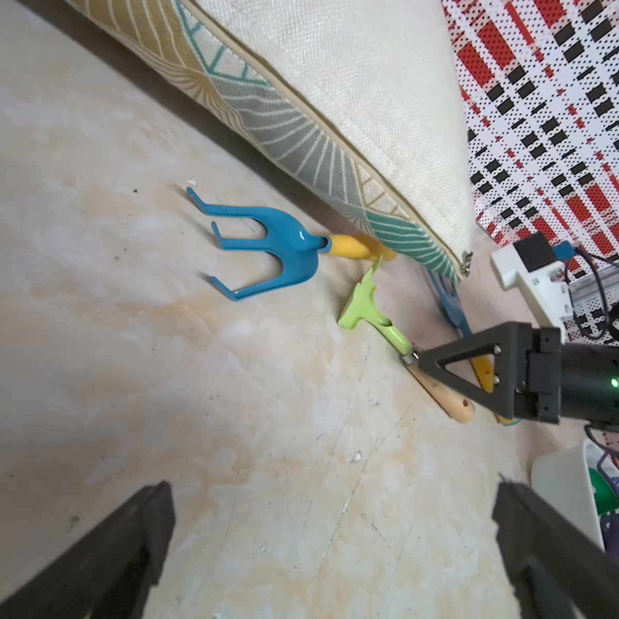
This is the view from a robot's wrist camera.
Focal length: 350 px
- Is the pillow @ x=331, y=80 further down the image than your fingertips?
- No.
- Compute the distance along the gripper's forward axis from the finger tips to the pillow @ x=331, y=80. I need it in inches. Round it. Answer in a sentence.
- The along-axis distance from the fingertips to the pillow @ x=331, y=80 works out to 7 inches.
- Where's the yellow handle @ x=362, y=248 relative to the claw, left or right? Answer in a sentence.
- The side of the gripper that the yellow handle @ x=362, y=248 is on is the right.
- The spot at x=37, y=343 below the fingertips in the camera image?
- No.
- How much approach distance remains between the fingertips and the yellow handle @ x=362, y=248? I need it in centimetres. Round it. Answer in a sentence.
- Looking down the gripper's axis, the fingertips are behind the yellow handle @ x=362, y=248 by 25 centimetres.
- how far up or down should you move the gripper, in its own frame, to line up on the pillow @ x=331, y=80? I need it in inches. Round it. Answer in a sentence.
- The gripper's vertical error to the pillow @ x=331, y=80, expressed in its own frame, is 4 inches up.
